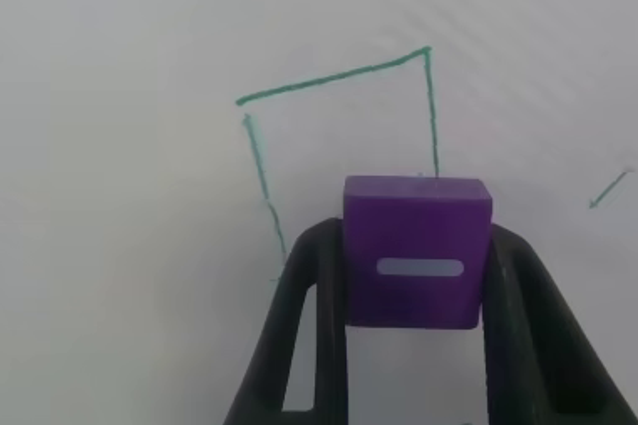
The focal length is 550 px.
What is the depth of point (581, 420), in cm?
7.5
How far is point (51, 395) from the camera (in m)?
0.158
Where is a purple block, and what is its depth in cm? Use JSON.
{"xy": [416, 251], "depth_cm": 11.0}
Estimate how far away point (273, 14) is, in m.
0.120
